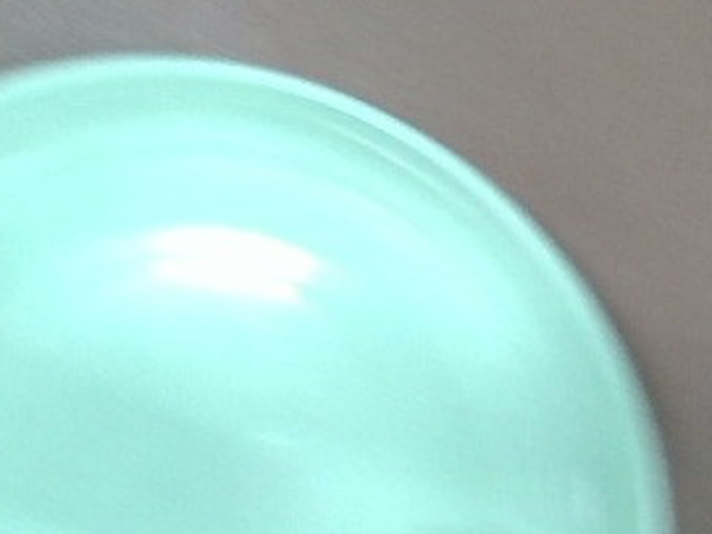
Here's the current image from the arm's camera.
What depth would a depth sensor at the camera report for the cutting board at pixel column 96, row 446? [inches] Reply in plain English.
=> I can't see the cutting board here.
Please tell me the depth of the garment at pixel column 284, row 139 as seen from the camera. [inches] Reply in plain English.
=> I can't see the garment here.
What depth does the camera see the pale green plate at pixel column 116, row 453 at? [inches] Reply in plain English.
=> About 8.9 inches.
